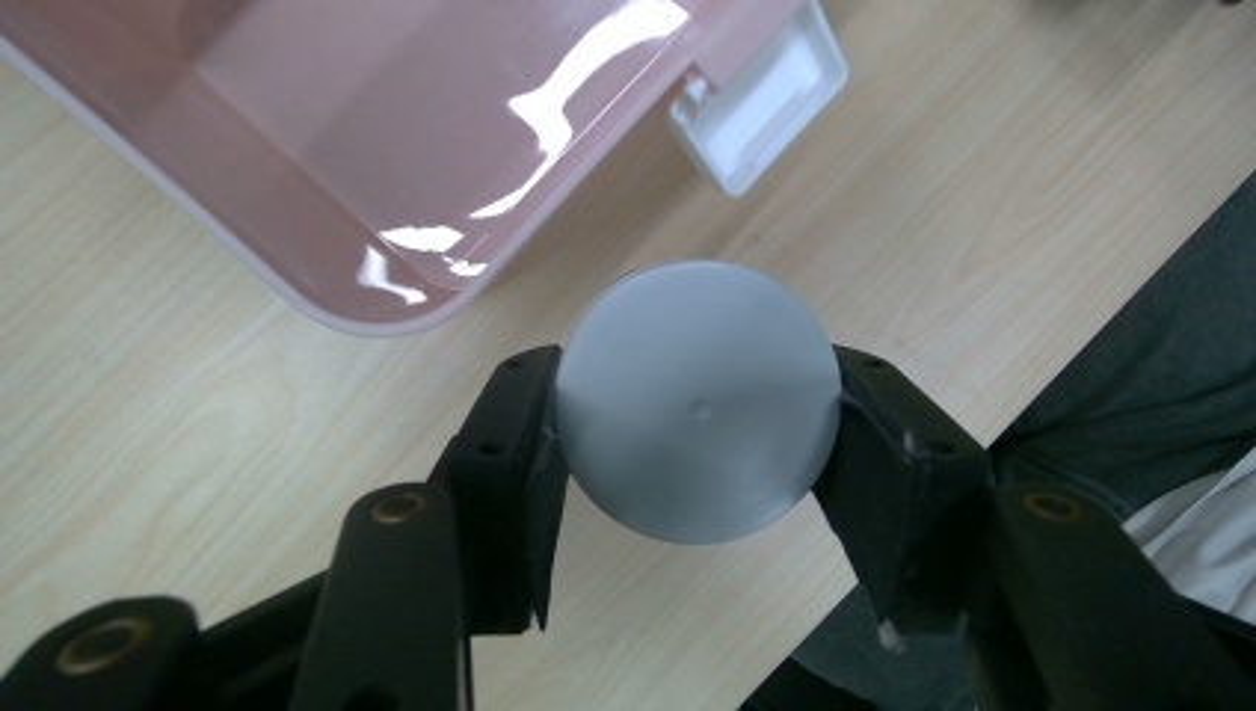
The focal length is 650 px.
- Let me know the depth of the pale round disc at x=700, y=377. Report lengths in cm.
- It's about 8.5 cm away.
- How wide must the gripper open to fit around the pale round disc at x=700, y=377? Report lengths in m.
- 0.038 m wide.
